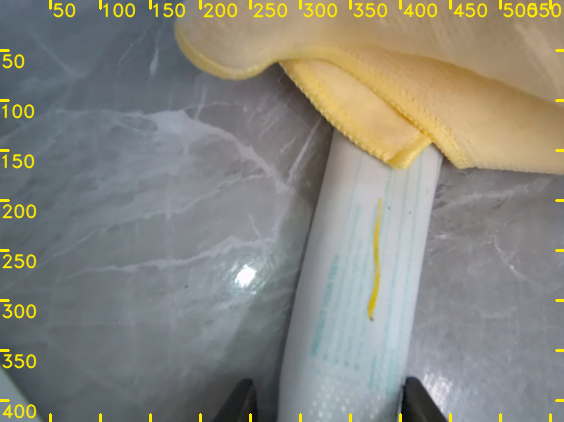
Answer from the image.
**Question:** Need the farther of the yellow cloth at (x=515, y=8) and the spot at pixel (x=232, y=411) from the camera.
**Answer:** Farther: the spot at pixel (x=232, y=411)

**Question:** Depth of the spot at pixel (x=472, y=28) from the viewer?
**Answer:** The spot at pixel (x=472, y=28) sits about 7.2 cm away.

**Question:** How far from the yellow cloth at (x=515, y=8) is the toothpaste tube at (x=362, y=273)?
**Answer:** Looks like 7.0 cm.

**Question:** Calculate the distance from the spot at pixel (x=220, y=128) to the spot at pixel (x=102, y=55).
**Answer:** Best guess: 4.8 cm.

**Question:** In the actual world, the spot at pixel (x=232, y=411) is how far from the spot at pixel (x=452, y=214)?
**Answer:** The distance is about 10.1 cm.

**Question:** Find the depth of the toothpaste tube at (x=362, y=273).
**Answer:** It's 9.7 cm away.

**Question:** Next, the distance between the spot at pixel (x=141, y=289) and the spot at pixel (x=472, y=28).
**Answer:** It's about 11.0 cm.

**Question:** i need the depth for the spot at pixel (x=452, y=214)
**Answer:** 12.9 cm from the camera.

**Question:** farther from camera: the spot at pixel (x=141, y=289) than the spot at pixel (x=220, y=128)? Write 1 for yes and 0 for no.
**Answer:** 0

